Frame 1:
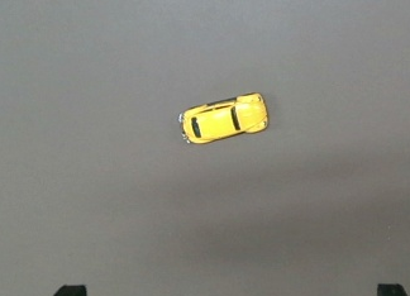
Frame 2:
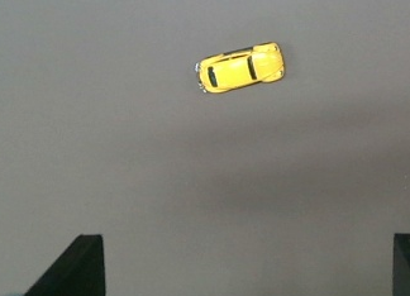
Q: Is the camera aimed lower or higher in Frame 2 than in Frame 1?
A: Lower
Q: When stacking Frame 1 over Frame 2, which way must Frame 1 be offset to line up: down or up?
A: Up
